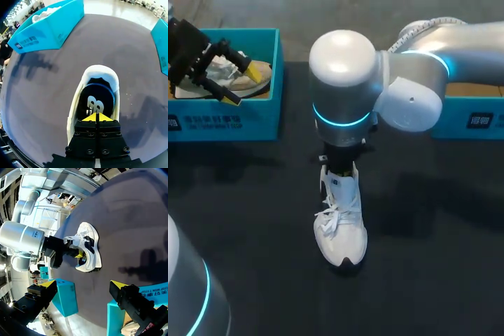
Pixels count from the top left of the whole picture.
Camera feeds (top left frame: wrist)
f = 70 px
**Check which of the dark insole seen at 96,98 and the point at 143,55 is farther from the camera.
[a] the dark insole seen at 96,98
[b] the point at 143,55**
[b] the point at 143,55

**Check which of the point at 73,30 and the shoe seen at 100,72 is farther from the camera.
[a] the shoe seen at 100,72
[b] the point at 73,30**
[b] the point at 73,30

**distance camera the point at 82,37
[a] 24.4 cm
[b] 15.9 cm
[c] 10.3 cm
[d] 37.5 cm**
[a] 24.4 cm

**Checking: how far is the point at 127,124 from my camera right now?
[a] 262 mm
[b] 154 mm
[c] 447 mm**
[b] 154 mm

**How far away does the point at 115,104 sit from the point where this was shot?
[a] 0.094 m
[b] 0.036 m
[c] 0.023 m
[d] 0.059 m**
[a] 0.094 m

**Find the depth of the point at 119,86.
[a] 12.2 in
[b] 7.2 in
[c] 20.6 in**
[b] 7.2 in

